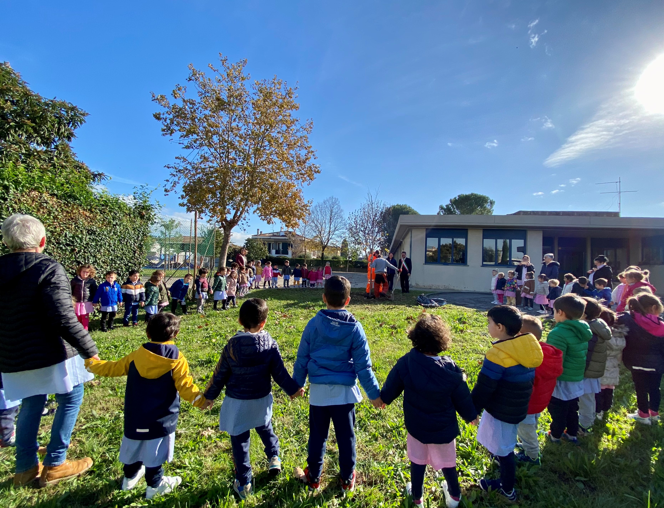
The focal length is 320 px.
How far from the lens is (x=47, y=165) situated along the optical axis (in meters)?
11.3

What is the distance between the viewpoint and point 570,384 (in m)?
2.92

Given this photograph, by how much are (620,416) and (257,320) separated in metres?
4.26

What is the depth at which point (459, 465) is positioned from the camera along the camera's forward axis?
270cm

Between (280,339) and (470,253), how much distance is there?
45.8ft

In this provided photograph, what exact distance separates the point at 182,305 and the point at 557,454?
9.93 m

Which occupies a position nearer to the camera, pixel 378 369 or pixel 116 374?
pixel 116 374

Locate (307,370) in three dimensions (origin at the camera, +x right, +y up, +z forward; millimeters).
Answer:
(-192, -912, 2475)

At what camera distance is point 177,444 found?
291 cm

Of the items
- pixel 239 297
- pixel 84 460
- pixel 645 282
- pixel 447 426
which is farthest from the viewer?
pixel 239 297

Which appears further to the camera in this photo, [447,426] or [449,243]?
[449,243]

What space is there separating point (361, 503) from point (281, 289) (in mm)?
14988

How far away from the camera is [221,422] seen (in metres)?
2.27

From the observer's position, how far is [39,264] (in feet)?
7.43

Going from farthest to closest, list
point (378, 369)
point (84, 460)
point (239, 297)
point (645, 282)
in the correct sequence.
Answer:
point (239, 297) > point (645, 282) > point (378, 369) > point (84, 460)

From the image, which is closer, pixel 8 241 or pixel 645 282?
pixel 8 241

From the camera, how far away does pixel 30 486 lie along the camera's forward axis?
7.66 feet

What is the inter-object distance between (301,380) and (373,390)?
566 mm

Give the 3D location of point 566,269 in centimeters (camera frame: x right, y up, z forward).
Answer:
(1497, -98, 2025)

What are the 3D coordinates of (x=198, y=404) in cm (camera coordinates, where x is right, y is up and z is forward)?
(-92, -103, 218)

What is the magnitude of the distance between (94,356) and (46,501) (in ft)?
3.23

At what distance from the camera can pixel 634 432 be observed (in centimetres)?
329

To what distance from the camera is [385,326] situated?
773cm
